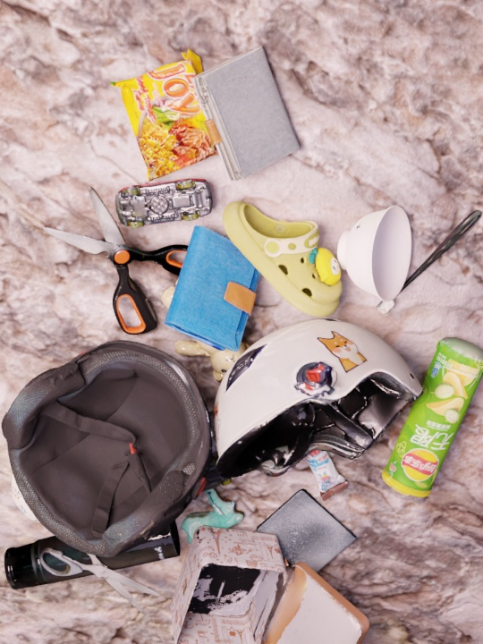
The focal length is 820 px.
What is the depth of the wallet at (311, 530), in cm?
120.2
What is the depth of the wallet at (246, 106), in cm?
97.0
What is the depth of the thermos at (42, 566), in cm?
117.6
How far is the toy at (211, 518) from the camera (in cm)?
117.8
